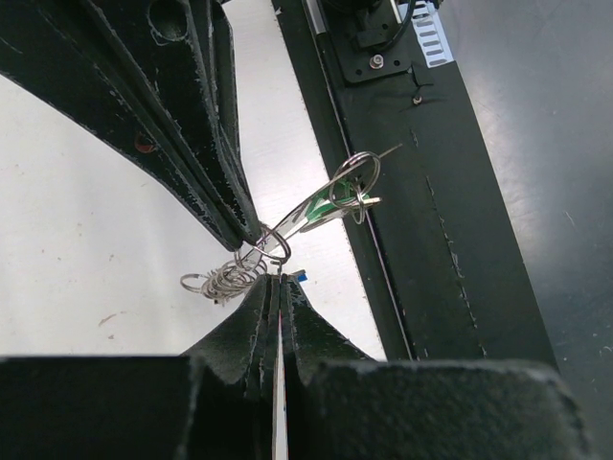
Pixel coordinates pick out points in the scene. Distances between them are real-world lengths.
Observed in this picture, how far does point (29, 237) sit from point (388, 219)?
33.4cm

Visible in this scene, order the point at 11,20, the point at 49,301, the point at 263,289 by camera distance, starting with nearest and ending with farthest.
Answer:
the point at 11,20, the point at 263,289, the point at 49,301

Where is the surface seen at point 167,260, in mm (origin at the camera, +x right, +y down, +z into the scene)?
(-128, 28, 375)

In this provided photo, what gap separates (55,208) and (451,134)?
15.18 inches

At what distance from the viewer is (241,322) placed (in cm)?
9.7

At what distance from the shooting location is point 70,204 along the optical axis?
0.373m

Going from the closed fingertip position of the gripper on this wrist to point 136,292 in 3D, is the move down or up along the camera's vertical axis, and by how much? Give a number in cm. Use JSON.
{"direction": "down", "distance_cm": 3.7}

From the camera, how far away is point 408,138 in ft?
1.357

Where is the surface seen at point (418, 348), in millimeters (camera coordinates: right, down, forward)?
(103, 110, 389)

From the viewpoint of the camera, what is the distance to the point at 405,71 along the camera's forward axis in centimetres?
41.7

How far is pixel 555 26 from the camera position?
1.461 ft

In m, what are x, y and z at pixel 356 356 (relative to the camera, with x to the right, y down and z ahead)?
(0.009, 0.023, 0.078)

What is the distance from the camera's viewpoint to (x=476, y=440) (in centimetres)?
3.0

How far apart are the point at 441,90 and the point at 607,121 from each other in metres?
0.176

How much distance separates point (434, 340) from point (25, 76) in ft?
1.243

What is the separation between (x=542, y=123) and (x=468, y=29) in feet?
0.400

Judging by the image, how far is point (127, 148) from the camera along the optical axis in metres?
0.106

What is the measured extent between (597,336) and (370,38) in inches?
14.16

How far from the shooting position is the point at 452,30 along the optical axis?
0.434 metres

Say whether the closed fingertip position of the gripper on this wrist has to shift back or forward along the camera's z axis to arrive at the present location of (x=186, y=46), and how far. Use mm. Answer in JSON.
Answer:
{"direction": "back", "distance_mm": 56}

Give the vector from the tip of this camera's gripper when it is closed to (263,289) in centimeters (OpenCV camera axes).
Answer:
(-0.4, -0.2, -2.5)

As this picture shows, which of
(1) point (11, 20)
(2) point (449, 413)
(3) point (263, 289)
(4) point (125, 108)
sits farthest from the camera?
(3) point (263, 289)

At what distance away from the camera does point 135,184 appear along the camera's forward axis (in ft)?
1.250

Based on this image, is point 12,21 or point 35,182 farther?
point 35,182

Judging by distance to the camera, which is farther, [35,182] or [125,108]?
[35,182]

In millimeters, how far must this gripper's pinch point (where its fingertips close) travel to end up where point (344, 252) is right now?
246

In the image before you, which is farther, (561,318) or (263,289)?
(561,318)
